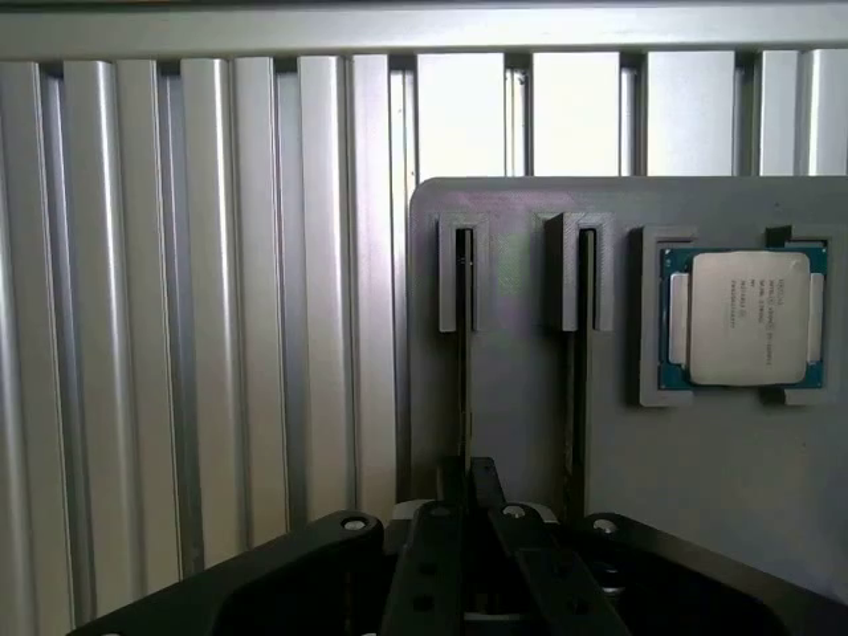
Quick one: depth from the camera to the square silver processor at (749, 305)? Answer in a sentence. I'd estimate 6.3 in.
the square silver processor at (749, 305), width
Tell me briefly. Looks like 1.5 in.
